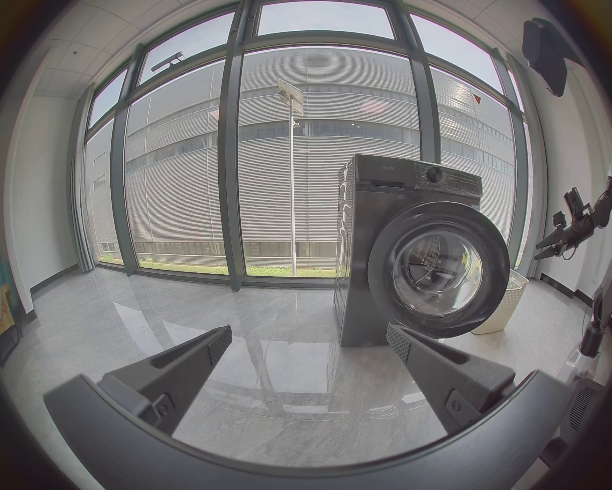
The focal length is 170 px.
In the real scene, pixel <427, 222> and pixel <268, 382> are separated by 87.6cm, point to point.
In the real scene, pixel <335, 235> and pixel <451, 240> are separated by 78.1cm, point to point.
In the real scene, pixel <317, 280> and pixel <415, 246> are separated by 86.6cm, point to point.
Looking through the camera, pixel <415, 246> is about 53.9cm away.
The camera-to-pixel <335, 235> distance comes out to 122.4cm.
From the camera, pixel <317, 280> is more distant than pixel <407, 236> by 77.7cm.
